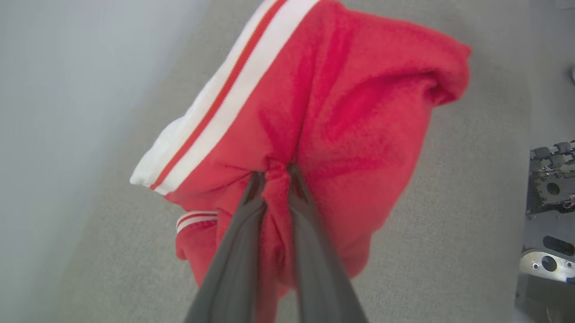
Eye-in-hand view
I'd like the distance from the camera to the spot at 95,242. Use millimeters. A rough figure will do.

215 millimeters.

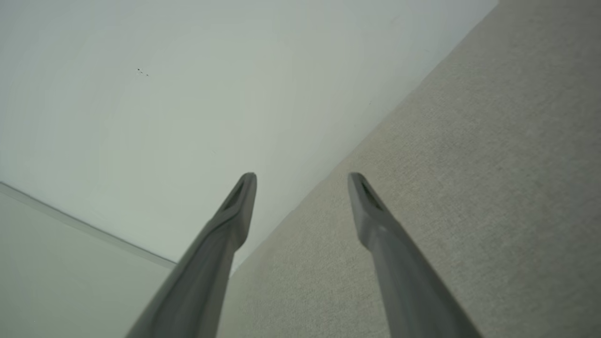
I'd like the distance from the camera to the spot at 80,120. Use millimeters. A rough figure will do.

668 millimeters.

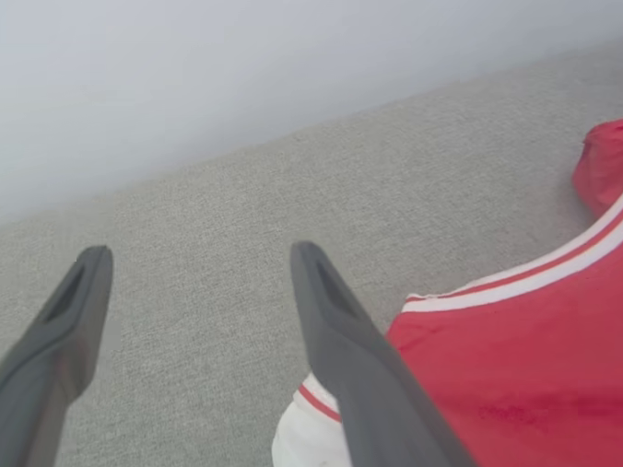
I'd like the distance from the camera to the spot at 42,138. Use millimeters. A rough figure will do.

494 millimeters.

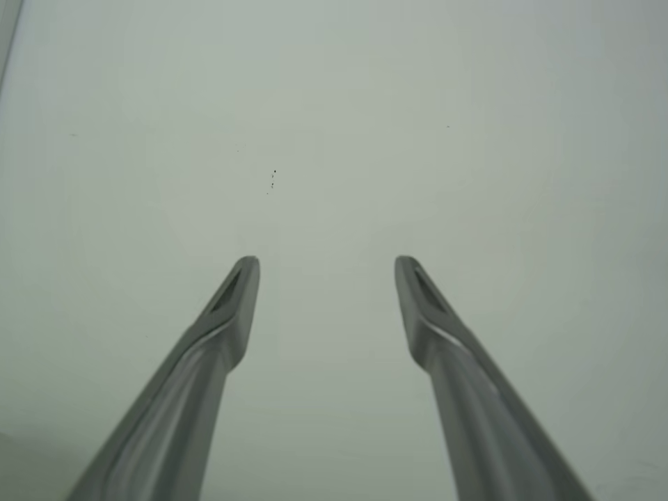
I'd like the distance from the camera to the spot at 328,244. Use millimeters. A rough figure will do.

598 millimeters.

